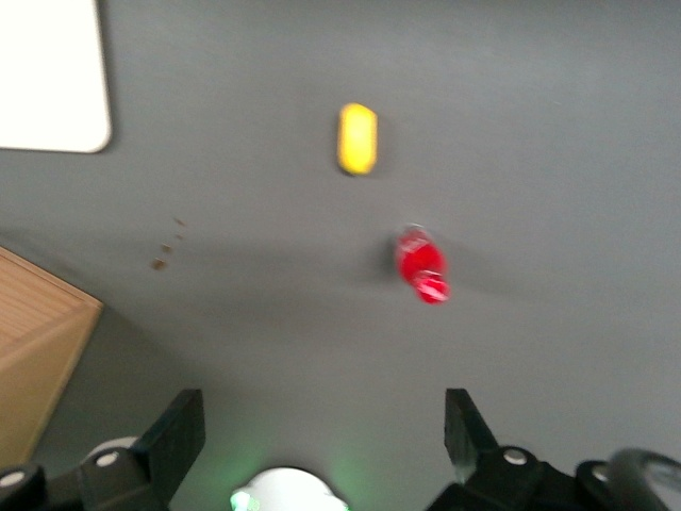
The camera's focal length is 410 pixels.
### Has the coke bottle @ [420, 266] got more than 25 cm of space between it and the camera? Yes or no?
yes

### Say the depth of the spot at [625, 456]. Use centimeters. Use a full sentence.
The spot at [625, 456] has a depth from the camera of 19 cm.

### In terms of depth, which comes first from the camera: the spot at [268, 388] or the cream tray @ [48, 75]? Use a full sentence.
Looking at the spot at [268, 388] and the cream tray @ [48, 75], the camera sits closer to the cream tray @ [48, 75].

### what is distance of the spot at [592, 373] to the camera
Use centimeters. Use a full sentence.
The z-distance from the camera to the spot at [592, 373] is 61 cm.

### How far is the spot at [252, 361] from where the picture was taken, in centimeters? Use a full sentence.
Relative to the camera, the spot at [252, 361] sits at a depth of 62 cm.

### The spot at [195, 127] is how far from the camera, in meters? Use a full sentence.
Measured from the camera, the spot at [195, 127] is 0.53 m away.

